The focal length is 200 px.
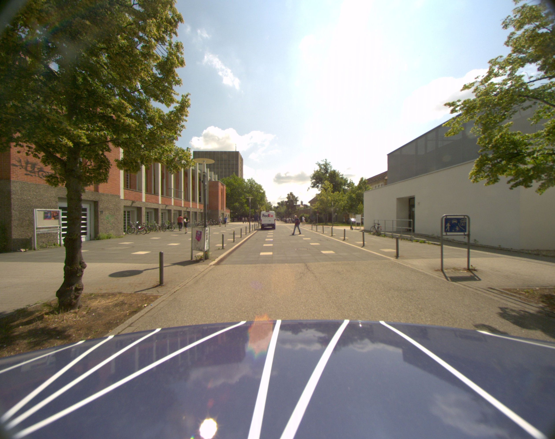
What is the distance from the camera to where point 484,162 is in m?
4.40

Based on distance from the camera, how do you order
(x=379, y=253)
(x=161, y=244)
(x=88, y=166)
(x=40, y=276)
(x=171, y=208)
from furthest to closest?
(x=171, y=208), (x=161, y=244), (x=379, y=253), (x=40, y=276), (x=88, y=166)

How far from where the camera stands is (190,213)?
3218cm

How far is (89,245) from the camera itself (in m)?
11.5

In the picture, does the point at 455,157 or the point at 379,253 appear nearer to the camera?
the point at 379,253

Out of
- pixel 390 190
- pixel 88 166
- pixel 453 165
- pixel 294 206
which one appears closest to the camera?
pixel 88 166

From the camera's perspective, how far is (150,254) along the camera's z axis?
370 inches

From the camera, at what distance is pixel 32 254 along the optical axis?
29.2ft

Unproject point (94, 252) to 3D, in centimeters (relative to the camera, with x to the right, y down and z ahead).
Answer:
(-871, 156, 963)

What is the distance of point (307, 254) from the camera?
9.31 m

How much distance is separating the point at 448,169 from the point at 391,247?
20.2ft

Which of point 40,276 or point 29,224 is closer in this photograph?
point 40,276

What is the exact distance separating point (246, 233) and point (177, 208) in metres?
12.2

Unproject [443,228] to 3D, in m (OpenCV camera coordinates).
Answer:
(4.59, 0.26, 5.51)

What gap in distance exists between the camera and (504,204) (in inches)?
352

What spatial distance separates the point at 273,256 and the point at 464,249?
9266 millimetres

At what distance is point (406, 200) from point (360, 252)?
10.8m

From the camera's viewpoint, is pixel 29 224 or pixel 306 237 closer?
pixel 29 224

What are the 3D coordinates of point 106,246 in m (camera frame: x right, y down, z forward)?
(-9.73, 1.51, 11.53)

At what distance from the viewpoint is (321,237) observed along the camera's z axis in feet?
54.7

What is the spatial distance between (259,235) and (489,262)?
611 inches

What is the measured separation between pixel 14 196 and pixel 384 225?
23.9 metres

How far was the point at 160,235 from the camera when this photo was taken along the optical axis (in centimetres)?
1752
